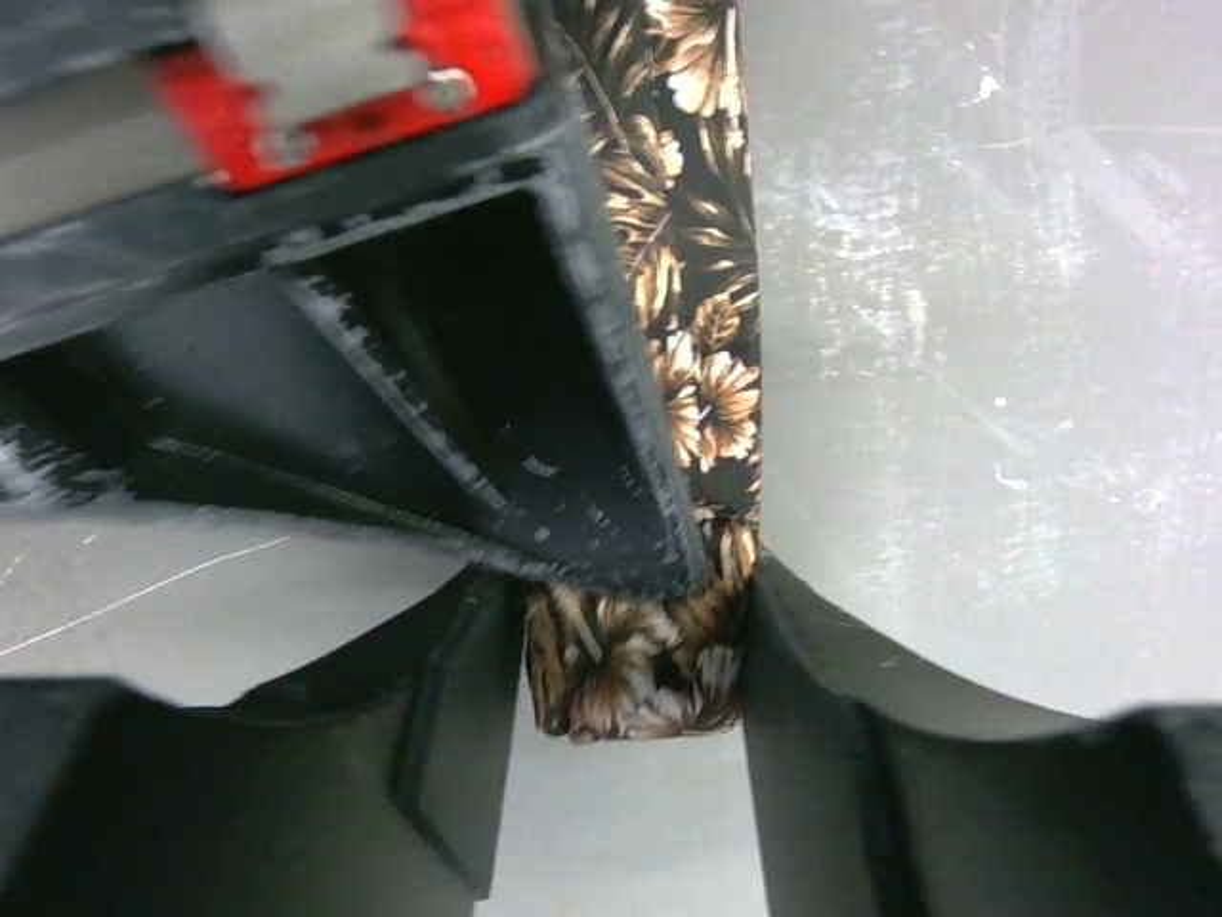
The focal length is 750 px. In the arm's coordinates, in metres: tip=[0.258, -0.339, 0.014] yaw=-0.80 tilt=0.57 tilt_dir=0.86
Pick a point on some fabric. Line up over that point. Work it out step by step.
Fabric: pixel (621, 667)
Spot straight below the gripper: (625, 555)
Offset right in the image ≈ 0.002 m
Offset up in the image ≈ -0.005 m
Image right, in the arm's axes = (cos(yaw), sin(yaw)) = (cos(-0.80), sin(-0.80)) = (0.697, -0.717)
Image up, in the arm's axes = (-sin(yaw), cos(yaw)) = (0.717, 0.697)
Move = offset right * image right + offset up * image up = 0.002 * (0.697, -0.717) + (-0.005) * (0.717, 0.697) = (-0.002, -0.005) m
New position = tip + move = (0.258, -0.339) + (-0.002, -0.005) = (0.256, -0.344) m
Length of the move = sqrt((-0.002)^2 + (-0.005)^2) = 0.005 m
Lined up to begin with (within 0.02 m)? 0.005 < 0.02, so yes
